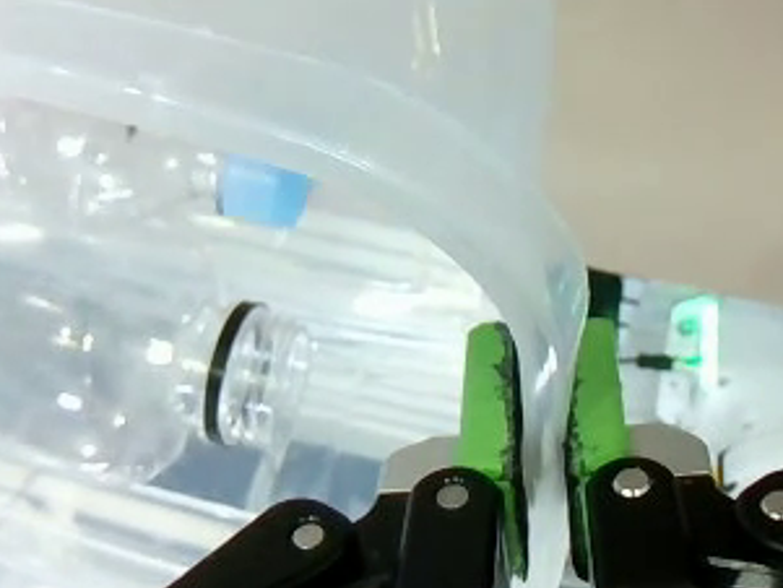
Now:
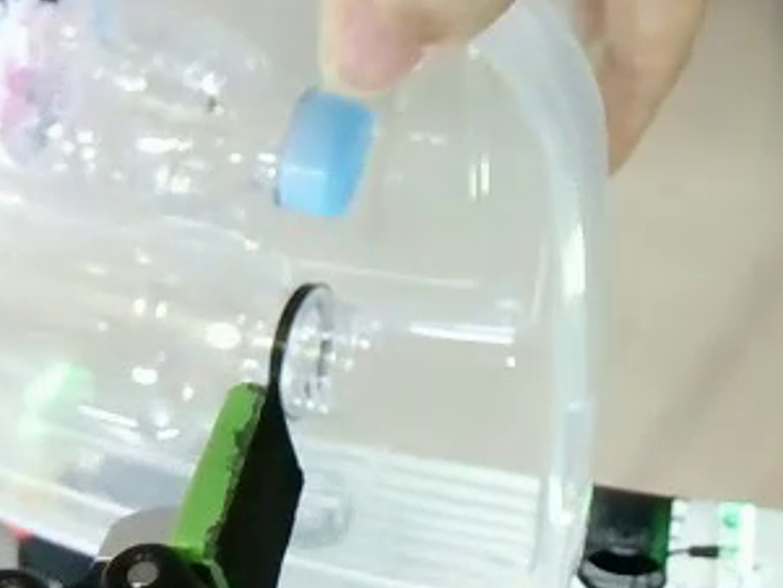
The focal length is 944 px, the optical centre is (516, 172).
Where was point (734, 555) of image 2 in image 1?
[694, 367]
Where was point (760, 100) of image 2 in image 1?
out of view
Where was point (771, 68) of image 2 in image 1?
out of view
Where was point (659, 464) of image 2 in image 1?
[643, 233]
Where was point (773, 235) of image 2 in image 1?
out of view
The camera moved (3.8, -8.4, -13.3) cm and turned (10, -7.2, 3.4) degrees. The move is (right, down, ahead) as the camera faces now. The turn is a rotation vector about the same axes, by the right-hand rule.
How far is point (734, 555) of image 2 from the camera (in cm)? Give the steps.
In image 1: (694, 367)
Lens distortion: too large to triangulate
Depth ≈ 77.2 cm
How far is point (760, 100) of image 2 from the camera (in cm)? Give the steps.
In image 1: out of view, so can't triangulate
Depth ≈ 45.9 cm
